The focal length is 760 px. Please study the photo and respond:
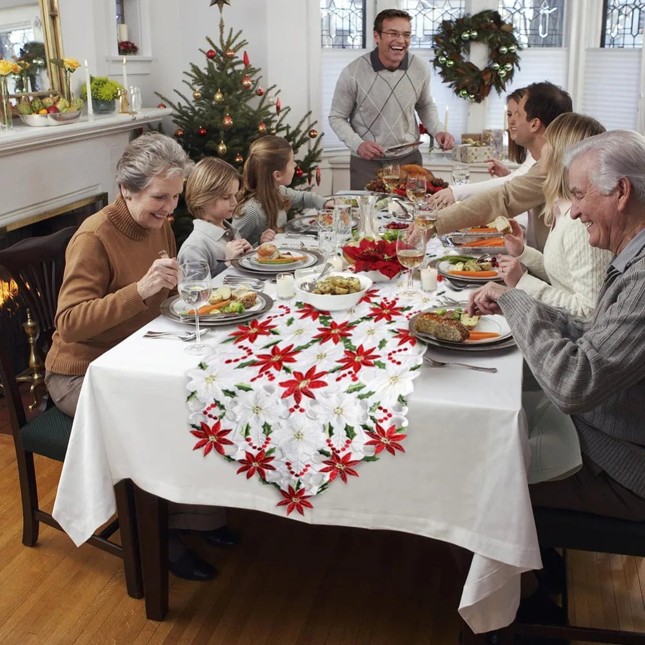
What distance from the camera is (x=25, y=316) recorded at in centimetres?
352

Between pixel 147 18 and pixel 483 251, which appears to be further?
pixel 147 18

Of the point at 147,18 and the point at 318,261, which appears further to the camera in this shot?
the point at 147,18

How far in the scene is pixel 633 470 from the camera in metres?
1.64

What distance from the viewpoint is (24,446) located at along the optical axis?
84.2 inches

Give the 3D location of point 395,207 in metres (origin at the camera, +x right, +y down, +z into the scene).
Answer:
(0.32, -0.51, 3.39)

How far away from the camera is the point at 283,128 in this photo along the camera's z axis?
15.6ft

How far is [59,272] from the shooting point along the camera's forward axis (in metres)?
2.33

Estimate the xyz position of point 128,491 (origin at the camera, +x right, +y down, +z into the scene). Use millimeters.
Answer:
(-504, 437, 1977)

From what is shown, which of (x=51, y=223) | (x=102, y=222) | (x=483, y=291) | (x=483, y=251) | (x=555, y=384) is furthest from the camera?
(x=51, y=223)

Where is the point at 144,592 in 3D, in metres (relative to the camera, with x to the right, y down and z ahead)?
(-0.49, 0.74, 2.08)

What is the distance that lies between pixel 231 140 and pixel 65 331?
2.68m

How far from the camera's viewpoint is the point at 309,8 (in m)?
5.29

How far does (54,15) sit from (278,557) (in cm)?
284

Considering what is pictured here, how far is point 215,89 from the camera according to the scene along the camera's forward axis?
4.50m

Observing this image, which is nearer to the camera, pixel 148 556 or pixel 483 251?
pixel 148 556

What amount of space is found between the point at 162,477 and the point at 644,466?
1073 mm

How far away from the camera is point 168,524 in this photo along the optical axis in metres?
2.17

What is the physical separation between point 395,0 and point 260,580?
4.69m

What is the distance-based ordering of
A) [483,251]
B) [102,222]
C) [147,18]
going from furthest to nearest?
[147,18]
[483,251]
[102,222]

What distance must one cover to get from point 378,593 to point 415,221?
1102mm

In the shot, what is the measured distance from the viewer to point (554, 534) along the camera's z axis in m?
1.70

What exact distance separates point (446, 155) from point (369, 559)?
415 centimetres
